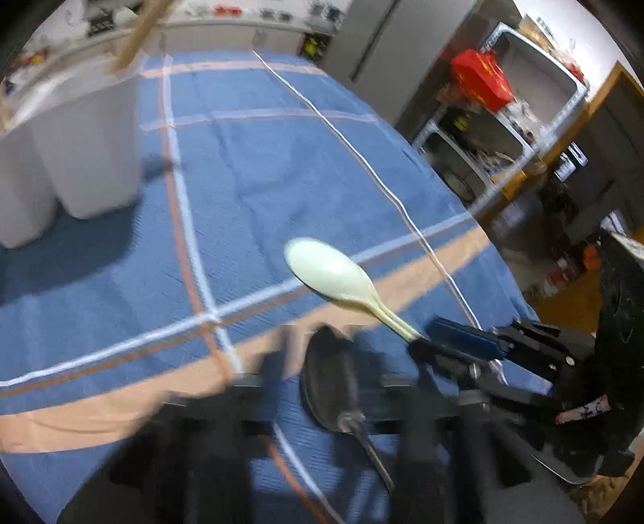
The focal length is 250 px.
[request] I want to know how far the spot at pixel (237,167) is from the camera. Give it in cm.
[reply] 19.7 centimetres
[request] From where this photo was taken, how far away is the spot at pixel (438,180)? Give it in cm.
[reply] 31.8 centimetres
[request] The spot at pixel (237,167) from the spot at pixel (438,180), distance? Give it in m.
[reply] 0.278 metres
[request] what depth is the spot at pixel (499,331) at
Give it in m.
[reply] 0.139 metres
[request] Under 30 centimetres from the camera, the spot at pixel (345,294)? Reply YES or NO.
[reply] YES
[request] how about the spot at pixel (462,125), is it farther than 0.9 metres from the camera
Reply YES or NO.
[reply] YES
